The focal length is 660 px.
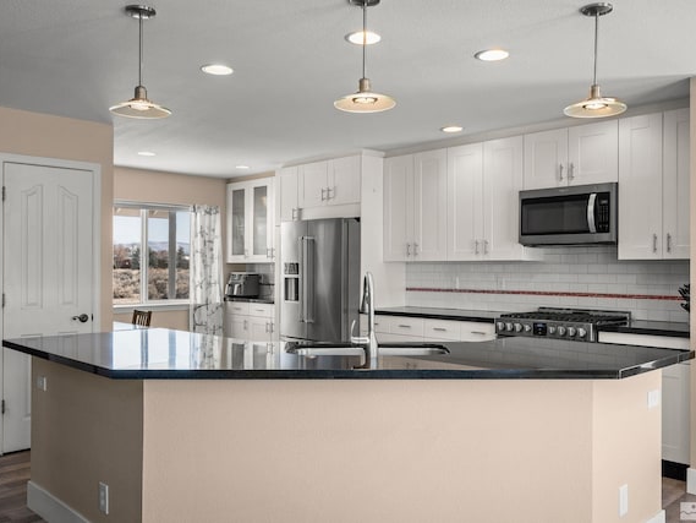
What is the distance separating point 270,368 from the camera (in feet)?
7.78

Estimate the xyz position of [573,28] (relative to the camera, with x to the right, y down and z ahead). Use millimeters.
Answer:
(1023, -1056, 2981)

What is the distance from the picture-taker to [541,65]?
353cm

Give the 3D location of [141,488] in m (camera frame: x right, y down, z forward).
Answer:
(-0.79, 0.87, 2.56)

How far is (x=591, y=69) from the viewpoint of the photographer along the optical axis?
358 centimetres

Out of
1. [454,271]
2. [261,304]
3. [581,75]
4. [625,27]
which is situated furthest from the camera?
[261,304]

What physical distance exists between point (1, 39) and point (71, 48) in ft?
1.00

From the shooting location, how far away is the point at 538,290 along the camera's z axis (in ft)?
17.6

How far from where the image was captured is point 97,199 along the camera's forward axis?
5073 mm

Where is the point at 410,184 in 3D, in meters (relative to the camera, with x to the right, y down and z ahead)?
(0.56, -0.69, 5.89)

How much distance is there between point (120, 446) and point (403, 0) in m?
2.16

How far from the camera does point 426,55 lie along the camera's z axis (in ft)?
11.1

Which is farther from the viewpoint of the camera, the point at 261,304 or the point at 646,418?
the point at 261,304

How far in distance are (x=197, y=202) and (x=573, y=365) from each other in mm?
6100

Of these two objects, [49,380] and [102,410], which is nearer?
[102,410]

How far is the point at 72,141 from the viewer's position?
16.2ft

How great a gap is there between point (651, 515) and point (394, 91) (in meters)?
2.69

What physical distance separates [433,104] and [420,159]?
1.42 meters

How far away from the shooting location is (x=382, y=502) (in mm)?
2527

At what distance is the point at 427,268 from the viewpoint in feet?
20.4

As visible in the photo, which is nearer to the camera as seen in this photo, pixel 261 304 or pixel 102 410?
pixel 102 410

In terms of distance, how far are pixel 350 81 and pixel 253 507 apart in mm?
2408

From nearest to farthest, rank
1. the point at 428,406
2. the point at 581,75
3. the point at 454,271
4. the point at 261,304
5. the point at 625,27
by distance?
the point at 428,406 < the point at 625,27 < the point at 581,75 < the point at 454,271 < the point at 261,304
